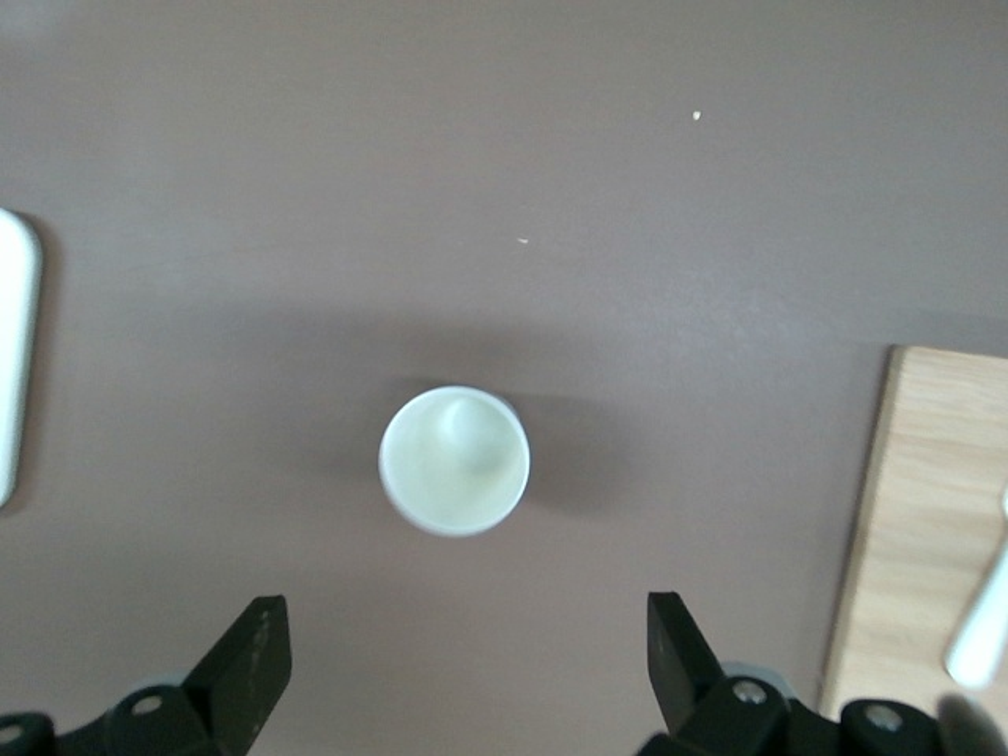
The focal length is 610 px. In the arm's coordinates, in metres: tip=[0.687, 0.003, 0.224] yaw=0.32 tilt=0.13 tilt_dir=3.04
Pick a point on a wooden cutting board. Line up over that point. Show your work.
Wooden cutting board: at (933, 528)
Where the gripper would land: (531, 452)
Error right in the picture ≈ 0.234 m
Error up in the picture ≈ -0.042 m
Picture right, in the arm's axes = (cos(yaw), sin(yaw)) = (cos(0.32), sin(0.32)) = (0.949, 0.315)
Picture up, in the arm's axes = (-sin(yaw), cos(yaw)) = (-0.315, 0.949)
Move = error right * picture right + error up * picture up = 0.234 * (0.949, 0.315) + (-0.042) * (-0.315, 0.949) = (0.235, 0.034) m
Target = tip + move = (0.687, 0.003) + (0.235, 0.034) = (0.922, 0.037) m
Distance to move = sqrt(0.235^2 + 0.034^2) = 0.237 m
Already lined up (within 0.02 m)? 0.237 >= 0.02, so no
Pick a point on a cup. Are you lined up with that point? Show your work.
Cup: at (452, 455)
Where the gripper would land: (531, 452)
Error right in the picture ≈ -0.050 m
Error up in the picture ≈ -0.002 m
Picture right, in the arm's axes = (cos(yaw), sin(yaw)) = (cos(0.32), sin(0.32)) = (0.949, 0.315)
Picture up, in the arm's axes = (-sin(yaw), cos(yaw)) = (-0.315, 0.949)
Move = error right * picture right + error up * picture up = -0.050 * (0.949, 0.315) + (-0.002) * (-0.315, 0.949) = (-0.047, -0.018) m
Target = tip + move = (0.687, 0.003) + (-0.047, -0.018) = (0.640, -0.015) m
Distance to move = sqrt((-0.047)^2 + (-0.018)^2) = 0.050 m
Lined up (within 0.02 m)? 0.050 >= 0.02, so no
